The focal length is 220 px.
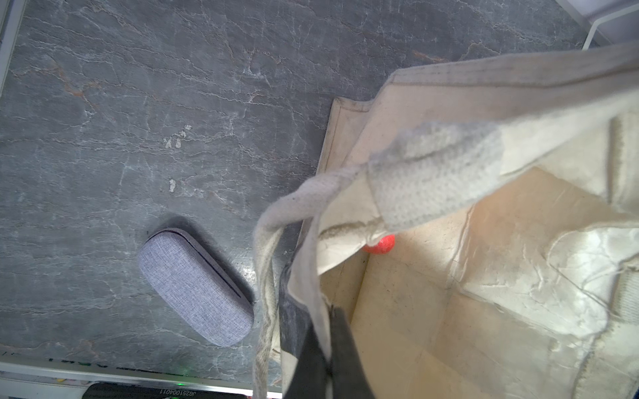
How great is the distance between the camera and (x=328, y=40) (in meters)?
0.293

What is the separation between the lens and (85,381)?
0.278 meters

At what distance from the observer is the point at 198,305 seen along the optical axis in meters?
0.270

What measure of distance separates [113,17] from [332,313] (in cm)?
34.8

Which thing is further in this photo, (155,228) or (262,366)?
(155,228)

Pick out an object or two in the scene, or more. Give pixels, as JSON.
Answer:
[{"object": "black housing", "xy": [145, 392]}]

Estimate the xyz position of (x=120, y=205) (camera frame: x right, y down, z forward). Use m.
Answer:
(-0.236, 0.011, 0.261)

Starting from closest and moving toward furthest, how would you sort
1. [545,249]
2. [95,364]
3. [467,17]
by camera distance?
[545,249], [95,364], [467,17]

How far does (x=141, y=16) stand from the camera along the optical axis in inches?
9.54

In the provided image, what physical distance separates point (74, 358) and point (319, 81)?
44.1 centimetres

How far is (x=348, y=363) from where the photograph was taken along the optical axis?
0.215 ft

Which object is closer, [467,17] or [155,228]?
[155,228]

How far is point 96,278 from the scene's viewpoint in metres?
0.265

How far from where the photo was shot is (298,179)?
0.307 meters

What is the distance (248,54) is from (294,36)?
0.061 m

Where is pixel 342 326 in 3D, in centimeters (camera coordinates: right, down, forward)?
(0.7, 4.4, 8.0)

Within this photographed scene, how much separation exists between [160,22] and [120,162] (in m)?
0.152

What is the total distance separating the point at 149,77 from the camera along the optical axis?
0.825ft
